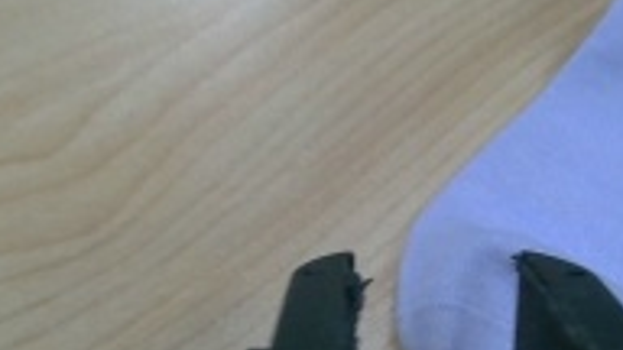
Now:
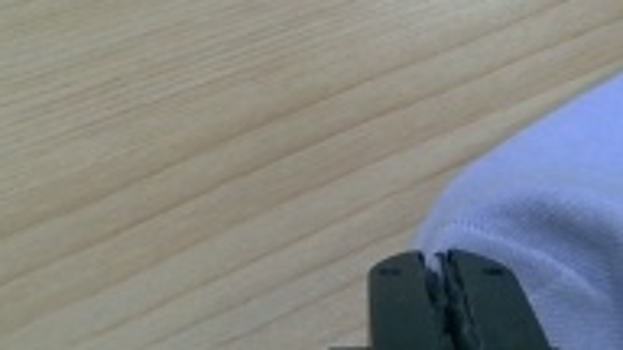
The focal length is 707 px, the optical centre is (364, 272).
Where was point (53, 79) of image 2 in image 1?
out of view
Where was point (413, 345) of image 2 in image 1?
on the gripper
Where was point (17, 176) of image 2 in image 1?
out of view
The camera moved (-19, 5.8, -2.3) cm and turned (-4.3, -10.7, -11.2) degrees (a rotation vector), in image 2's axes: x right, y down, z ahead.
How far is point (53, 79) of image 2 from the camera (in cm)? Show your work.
Match in image 1: out of view, so can't triangulate
Depth ~ 16.7 cm
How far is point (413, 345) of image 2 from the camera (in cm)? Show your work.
Match in image 1: it moves with the camera, so can't triangulate
Depth ~ 7.9 cm
